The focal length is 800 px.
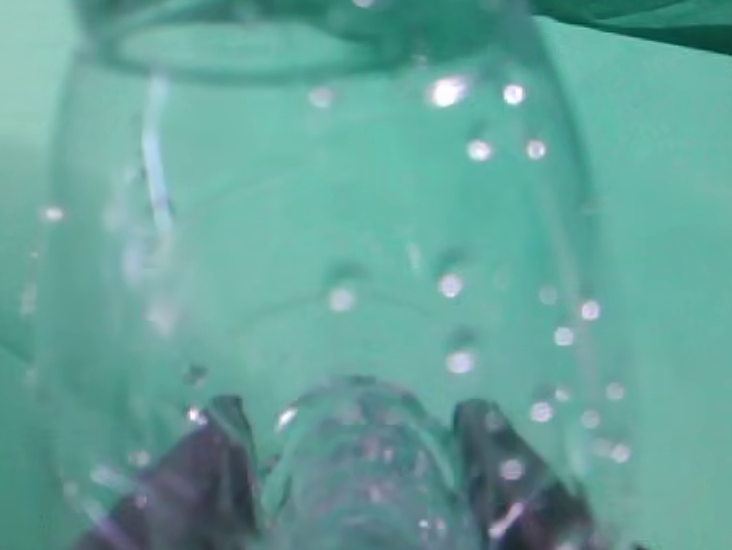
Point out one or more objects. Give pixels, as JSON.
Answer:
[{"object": "bottle", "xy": [319, 261]}]

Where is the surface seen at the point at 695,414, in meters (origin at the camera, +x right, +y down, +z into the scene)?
(0.099, 0.042, 0.248)

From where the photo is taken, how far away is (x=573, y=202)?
33.7cm

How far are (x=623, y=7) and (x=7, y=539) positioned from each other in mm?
417

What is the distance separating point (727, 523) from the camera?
0.721ft

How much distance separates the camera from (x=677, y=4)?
17.59 inches

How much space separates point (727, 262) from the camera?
11.77 inches

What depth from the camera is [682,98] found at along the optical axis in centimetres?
39.5

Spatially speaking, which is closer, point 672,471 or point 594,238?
point 672,471

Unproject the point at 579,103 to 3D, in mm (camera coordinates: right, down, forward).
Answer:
(109, -88, 404)

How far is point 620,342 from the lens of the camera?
0.277m

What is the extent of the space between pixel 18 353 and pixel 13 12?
0.378 m

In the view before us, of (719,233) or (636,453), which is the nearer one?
(636,453)

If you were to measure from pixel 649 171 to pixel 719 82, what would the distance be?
9.2 centimetres

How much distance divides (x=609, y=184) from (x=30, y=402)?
246 mm

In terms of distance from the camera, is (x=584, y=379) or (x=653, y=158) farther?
(x=653, y=158)

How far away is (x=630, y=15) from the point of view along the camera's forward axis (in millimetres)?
467

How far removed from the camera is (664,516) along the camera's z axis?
0.734ft
